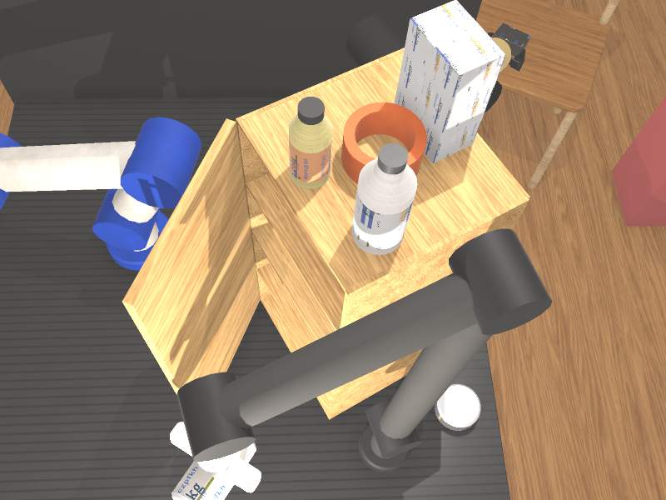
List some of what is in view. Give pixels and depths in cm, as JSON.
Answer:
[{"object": "bottle", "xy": [384, 201], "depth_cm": 71.6}, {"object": "box", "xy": [448, 77], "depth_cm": 75.6}]

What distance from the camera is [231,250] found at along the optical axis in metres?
1.089

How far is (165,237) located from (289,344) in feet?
2.013

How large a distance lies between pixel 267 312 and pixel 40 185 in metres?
0.500

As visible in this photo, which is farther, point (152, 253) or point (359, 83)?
point (359, 83)

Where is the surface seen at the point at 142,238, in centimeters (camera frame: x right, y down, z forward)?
(-37.2, -2.2, 133.0)

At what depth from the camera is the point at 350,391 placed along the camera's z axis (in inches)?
47.97

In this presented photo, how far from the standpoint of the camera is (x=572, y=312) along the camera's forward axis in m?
2.265

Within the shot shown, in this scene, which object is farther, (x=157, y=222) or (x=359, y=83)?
(x=157, y=222)

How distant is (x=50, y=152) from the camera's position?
1.207 metres

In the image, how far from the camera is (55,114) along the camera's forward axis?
5.359 feet

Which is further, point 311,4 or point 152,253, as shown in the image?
point 311,4

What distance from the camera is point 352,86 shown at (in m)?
0.938

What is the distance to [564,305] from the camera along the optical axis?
227.6 cm

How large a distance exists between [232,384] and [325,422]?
587 mm

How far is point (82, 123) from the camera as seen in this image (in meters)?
1.624

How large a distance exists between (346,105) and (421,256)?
0.244 m

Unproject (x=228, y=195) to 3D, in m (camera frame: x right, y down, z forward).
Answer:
(-0.150, -0.079, 0.979)
